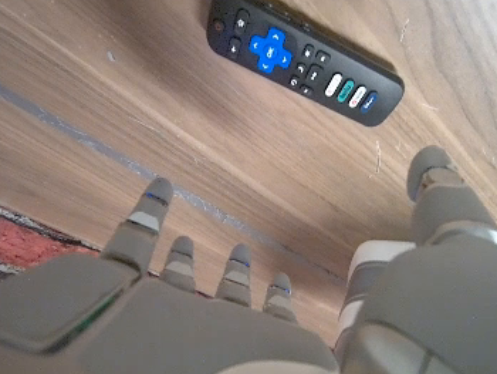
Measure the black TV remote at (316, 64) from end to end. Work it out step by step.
Real size ≈ 13.8 cm
Endpoints: (210, 12), (396, 104)
Size in the image = sqrt((396 - 210)^2 + (104 - 12)^2) = 208 px
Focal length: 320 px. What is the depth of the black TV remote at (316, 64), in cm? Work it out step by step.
Distance = focal length * real size / size in the image = 320 * 13.8 / 208 = 21.2 cm
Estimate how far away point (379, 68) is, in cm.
21.4
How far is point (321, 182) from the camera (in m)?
0.330
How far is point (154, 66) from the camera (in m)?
0.251
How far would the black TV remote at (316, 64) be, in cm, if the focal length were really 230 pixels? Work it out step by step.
Distance = focal length * real size / size in the image = 230 * 13.8 / 208 = 15.3 cm
